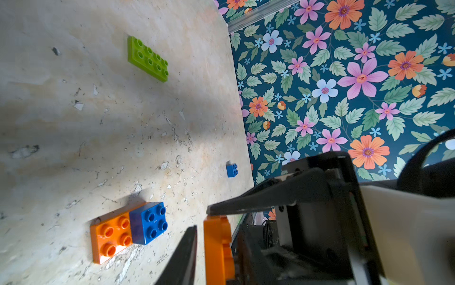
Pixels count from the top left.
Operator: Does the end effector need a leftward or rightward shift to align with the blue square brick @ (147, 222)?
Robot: To center on the blue square brick @ (147, 222), the arm must translate left.
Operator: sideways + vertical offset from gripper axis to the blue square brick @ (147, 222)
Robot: The alignment correction needed for the blue square brick @ (147, 222) in gripper coordinates is 7.5 cm left and 5.5 cm down.
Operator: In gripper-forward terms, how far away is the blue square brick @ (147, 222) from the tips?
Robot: The blue square brick @ (147, 222) lies ahead of the gripper tips, along the gripper axis, by 5.1 cm.
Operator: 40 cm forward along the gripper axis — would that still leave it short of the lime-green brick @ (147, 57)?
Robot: No
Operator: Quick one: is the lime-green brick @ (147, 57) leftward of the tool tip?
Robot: Yes
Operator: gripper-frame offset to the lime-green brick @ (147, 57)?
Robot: Using the gripper's own axes, the move from the fingertips to the lime-green brick @ (147, 57) is 10.3 cm left, 8.8 cm up and 19.4 cm forward.
